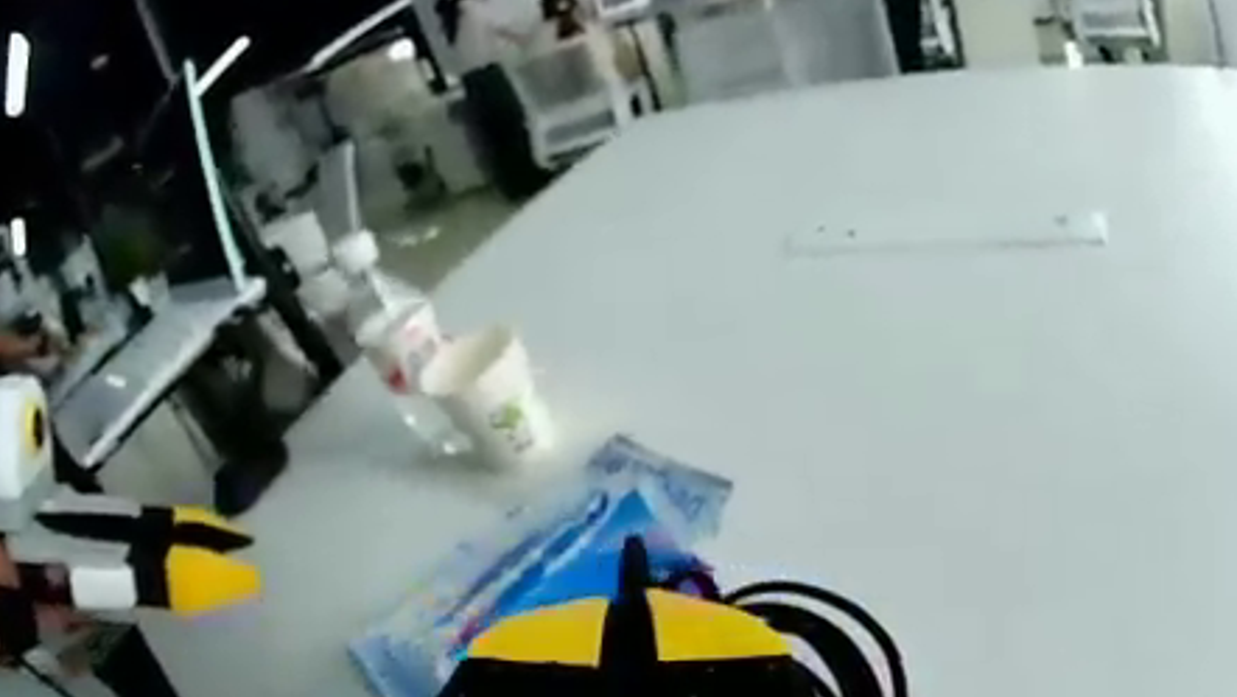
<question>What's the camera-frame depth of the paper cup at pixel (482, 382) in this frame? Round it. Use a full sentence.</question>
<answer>From the viewpoint of this photo, the paper cup at pixel (482, 382) is 14 inches away.</answer>
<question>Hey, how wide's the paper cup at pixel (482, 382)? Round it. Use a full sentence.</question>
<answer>Measured across, the paper cup at pixel (482, 382) comes to 2 inches.</answer>
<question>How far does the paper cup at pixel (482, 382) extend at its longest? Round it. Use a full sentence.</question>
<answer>The longest side of the paper cup at pixel (482, 382) is approximately 4 inches.</answer>
